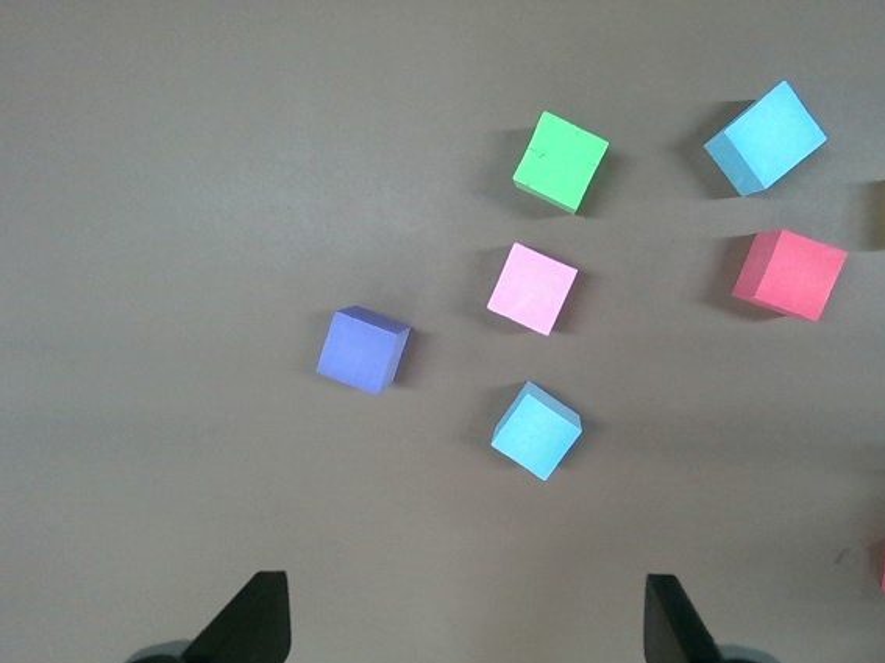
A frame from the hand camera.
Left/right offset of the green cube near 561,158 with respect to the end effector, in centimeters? Maybe 5.6 centimeters right.
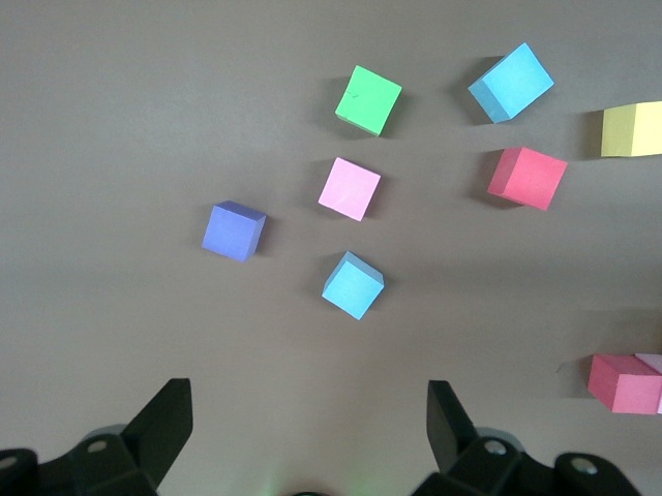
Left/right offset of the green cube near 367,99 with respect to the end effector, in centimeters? Maybe 4.9 centimeters right.
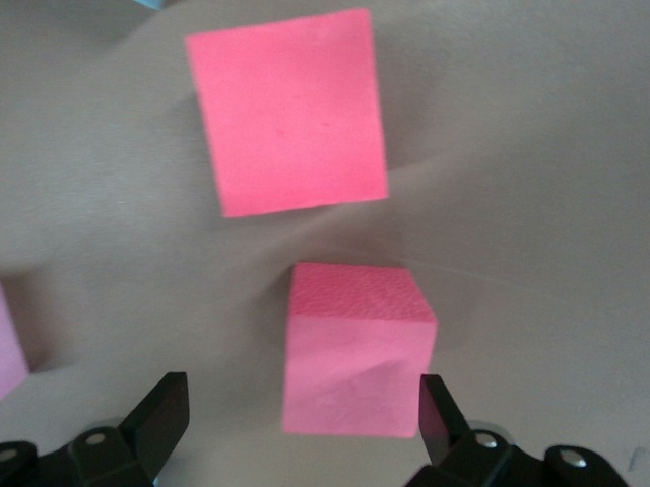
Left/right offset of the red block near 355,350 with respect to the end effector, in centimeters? Maybe 2.2 centimeters right.
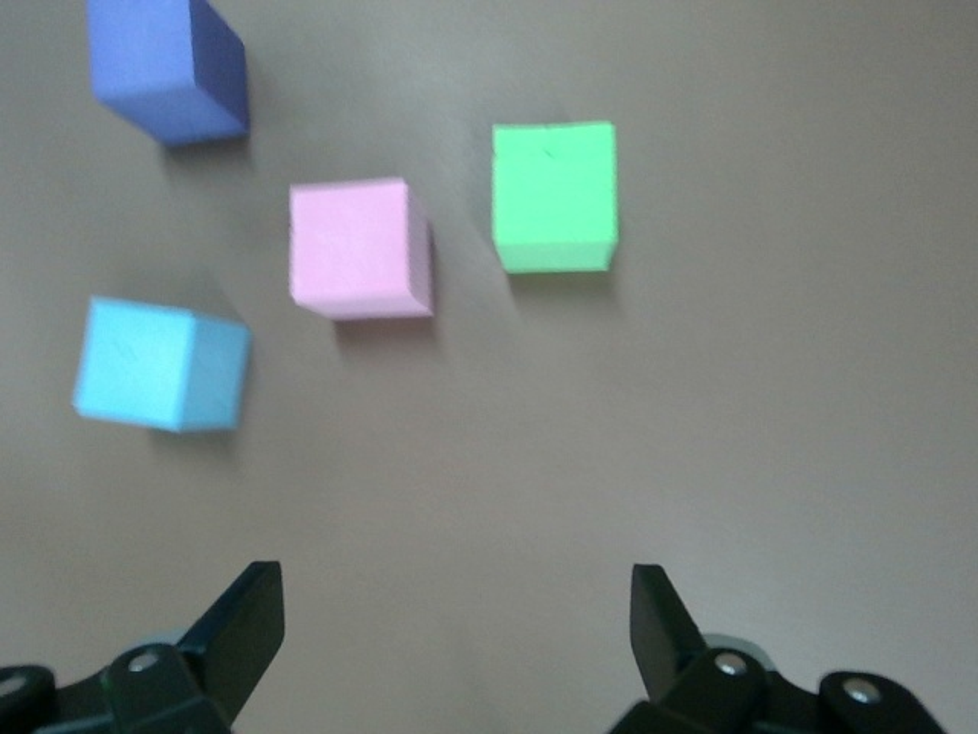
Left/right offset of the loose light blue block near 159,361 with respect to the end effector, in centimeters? Maybe 16.7 centimeters left.
